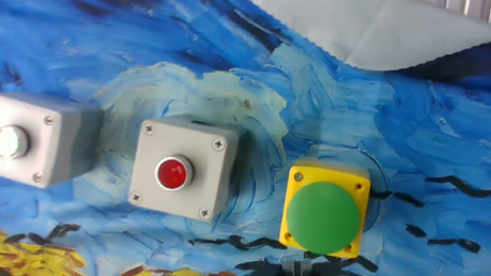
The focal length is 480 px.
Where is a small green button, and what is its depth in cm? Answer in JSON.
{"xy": [322, 215], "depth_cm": 38.6}
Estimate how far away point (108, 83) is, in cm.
47.9
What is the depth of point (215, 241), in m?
0.477
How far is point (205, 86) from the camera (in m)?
0.469
